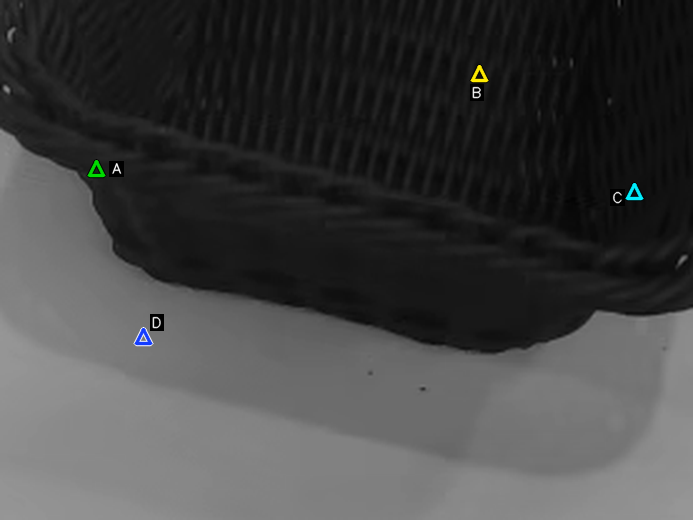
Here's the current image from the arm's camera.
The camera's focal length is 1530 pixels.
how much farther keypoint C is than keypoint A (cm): 6.7
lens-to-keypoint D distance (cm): 45.6
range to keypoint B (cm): 50.5
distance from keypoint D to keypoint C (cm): 14.9
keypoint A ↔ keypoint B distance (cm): 17.5
